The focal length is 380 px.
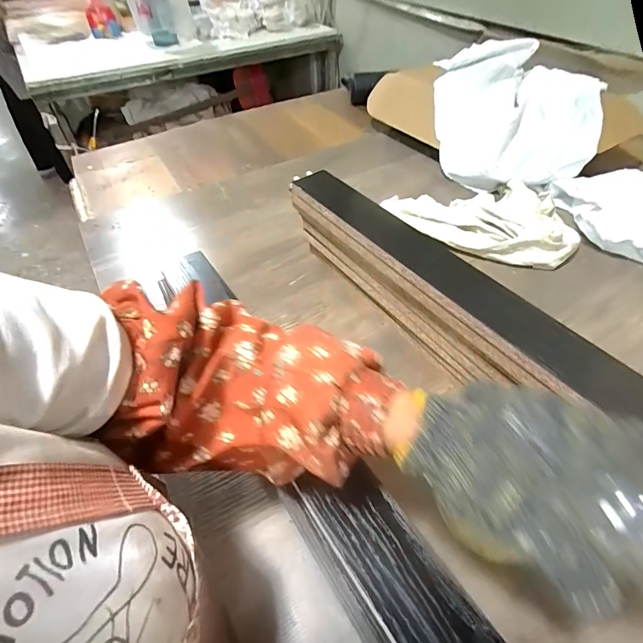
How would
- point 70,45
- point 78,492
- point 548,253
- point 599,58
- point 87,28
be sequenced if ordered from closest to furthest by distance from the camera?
point 78,492
point 548,253
point 599,58
point 70,45
point 87,28

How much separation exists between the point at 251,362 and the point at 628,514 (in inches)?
7.88

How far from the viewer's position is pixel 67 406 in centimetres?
19.4

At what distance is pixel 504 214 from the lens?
0.617m

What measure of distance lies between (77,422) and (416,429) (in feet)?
0.575

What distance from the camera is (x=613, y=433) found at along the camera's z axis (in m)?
0.182

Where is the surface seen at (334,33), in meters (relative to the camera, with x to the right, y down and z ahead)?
(0.046, -1.037, 1.385)

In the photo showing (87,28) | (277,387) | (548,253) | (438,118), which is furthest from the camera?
(87,28)

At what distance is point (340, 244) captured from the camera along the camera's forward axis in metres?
0.493

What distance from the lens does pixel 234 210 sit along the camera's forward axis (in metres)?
0.706

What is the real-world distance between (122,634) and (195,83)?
210.2cm

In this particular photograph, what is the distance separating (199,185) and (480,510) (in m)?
0.765

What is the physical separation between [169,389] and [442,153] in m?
0.683

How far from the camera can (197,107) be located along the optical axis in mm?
1689

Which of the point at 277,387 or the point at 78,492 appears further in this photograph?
the point at 277,387

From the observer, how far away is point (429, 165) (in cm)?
74.9

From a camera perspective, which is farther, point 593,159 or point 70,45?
point 70,45

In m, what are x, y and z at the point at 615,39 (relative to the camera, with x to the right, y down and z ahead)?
(1.125, -1.077, 1.468)

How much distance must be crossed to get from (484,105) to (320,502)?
70.3 cm

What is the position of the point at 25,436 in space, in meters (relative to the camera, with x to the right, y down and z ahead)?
(-0.127, 0.049, 0.165)

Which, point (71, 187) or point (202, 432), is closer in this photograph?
point (202, 432)

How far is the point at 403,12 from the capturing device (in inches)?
44.01

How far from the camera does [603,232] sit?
1.812ft
